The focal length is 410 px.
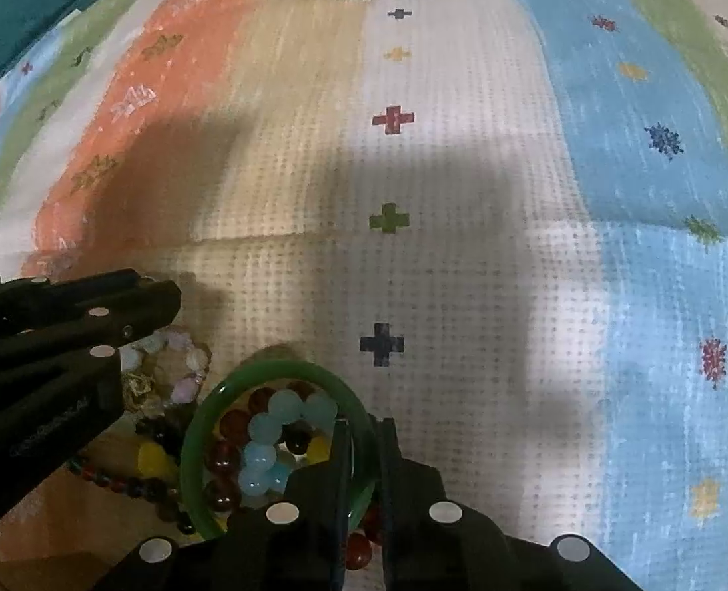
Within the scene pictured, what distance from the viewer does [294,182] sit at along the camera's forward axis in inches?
7.16

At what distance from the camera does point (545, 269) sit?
0.14 metres

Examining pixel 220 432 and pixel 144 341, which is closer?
pixel 220 432

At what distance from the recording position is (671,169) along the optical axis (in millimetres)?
152

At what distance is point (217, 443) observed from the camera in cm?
13.2

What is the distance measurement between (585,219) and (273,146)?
0.15 meters

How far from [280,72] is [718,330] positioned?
26.3cm

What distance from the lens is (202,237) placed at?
0.18m

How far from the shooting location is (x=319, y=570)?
0.201 feet

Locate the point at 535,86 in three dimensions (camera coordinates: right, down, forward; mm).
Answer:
(89, -113, 183)

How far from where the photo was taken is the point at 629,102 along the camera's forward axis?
0.562 feet

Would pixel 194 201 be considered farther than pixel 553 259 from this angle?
Yes

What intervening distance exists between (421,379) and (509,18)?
234 mm

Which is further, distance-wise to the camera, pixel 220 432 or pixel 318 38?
pixel 318 38

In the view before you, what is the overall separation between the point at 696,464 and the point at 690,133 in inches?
6.77

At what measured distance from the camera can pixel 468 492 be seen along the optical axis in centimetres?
12.4

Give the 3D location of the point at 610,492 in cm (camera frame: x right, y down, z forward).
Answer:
(8.8, 6.8, 11.4)
